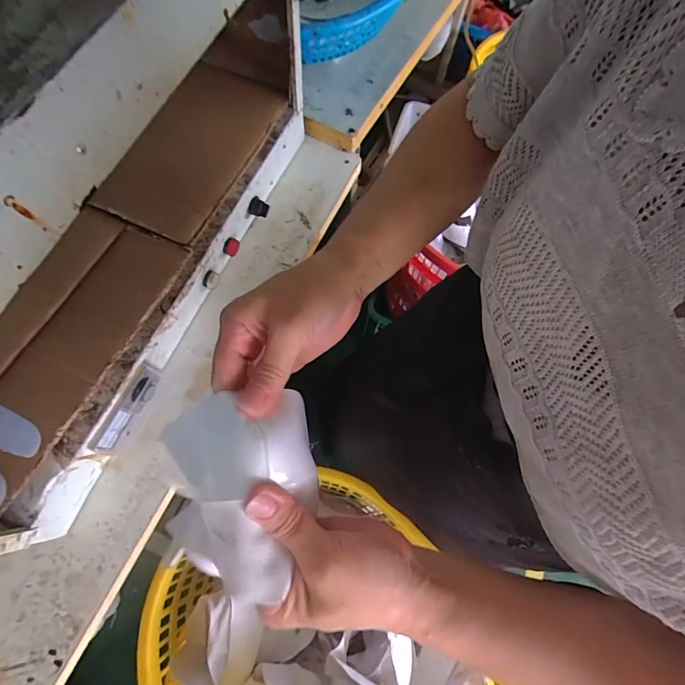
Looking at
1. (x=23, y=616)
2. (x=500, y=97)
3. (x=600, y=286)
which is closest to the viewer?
(x=600, y=286)

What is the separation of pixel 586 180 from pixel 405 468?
33.1 centimetres

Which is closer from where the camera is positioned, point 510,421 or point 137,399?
point 510,421

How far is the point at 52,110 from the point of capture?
0.276 metres

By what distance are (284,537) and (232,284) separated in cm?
49.6

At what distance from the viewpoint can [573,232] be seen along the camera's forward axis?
0.647ft

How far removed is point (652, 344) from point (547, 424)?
70 mm

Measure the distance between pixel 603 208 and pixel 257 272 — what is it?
1.777 ft

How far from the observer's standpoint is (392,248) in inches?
11.11

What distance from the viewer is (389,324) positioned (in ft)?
1.264

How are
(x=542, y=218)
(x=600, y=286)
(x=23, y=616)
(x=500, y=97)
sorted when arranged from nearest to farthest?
1. (x=600, y=286)
2. (x=542, y=218)
3. (x=500, y=97)
4. (x=23, y=616)

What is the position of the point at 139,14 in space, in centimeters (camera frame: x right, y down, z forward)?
(-16.4, -26.4, 31.2)

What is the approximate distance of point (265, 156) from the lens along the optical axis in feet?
2.073

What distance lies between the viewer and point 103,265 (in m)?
0.555

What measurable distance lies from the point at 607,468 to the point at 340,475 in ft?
1.763

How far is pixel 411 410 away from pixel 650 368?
19.4cm

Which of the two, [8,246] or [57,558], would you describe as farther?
[57,558]

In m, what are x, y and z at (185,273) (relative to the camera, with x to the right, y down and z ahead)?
(-0.225, -0.099, 0.553)

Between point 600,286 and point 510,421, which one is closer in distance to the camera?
point 600,286

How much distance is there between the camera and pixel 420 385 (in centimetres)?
34.5

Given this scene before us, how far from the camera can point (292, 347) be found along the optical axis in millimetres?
237

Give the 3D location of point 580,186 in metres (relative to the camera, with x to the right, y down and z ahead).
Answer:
(0.118, -0.077, 0.191)

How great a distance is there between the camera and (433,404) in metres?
0.327
